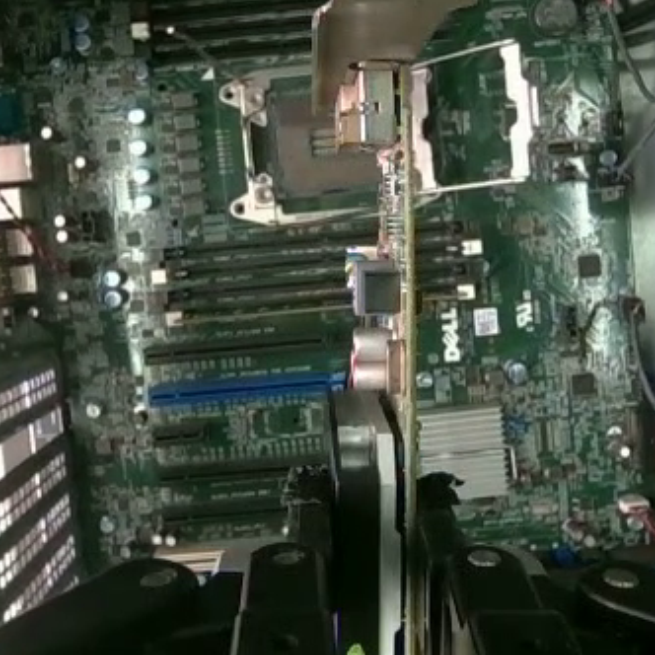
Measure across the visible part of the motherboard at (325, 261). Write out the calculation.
Physical size ≈ 30.0 cm
Edge pixels: (7, 286), (628, 238)
Size in pixels = sqrt((628 - 7)^2 + (286 - 238)^2) = 623 px
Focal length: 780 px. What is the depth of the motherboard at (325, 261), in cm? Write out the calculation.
Depth = focal length * physical size / size in pixels = 780 * 30.0 / 623 = 37.6 cm
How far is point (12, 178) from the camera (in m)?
0.351
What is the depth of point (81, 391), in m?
0.386
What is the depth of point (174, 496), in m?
0.386
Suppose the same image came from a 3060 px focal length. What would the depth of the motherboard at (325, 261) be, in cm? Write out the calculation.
Depth = focal length * physical size / size in pixels = 3060 * 30.0 / 623 = 147.4 cm
